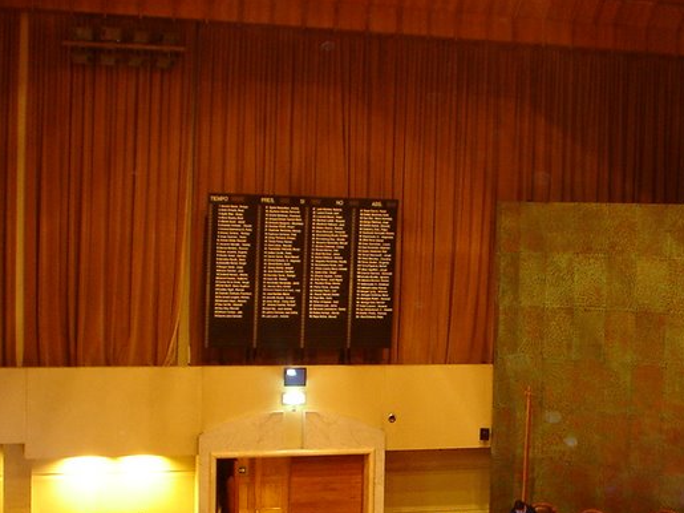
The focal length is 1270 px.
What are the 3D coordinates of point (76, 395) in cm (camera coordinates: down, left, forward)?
(147, 280, 1384)

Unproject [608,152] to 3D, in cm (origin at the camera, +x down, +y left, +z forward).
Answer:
(-128, -326, 1532)

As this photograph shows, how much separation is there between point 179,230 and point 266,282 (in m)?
1.11

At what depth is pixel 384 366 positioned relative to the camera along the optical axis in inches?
575

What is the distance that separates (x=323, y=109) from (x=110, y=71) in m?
2.38

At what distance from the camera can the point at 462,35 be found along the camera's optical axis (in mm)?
14722

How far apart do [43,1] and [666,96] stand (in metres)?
7.38

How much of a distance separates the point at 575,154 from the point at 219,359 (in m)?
4.89

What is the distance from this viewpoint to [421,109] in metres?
14.9

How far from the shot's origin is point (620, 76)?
15.3 m

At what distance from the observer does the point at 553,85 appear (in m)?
15.2

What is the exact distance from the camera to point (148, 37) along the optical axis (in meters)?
14.1

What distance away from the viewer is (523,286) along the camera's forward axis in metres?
14.3

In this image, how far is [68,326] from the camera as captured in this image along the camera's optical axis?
14103 mm

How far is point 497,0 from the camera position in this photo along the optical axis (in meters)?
14.7

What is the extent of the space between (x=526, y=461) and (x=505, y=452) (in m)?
0.32

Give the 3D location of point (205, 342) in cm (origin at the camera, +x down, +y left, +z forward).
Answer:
(95, 151, 1435)

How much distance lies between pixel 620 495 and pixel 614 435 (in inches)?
26.1
